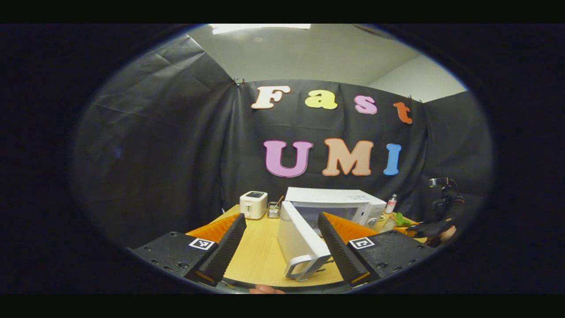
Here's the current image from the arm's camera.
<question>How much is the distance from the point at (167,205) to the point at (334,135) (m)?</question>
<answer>1.067 m.</answer>
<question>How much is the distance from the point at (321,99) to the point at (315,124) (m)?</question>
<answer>0.206 m.</answer>
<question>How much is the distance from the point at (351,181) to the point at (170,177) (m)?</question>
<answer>1.049 m.</answer>
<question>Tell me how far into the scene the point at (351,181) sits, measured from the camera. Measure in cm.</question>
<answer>83.1 cm.</answer>
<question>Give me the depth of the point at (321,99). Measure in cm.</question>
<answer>81.8 cm.</answer>
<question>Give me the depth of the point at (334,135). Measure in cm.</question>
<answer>83.2 cm.</answer>
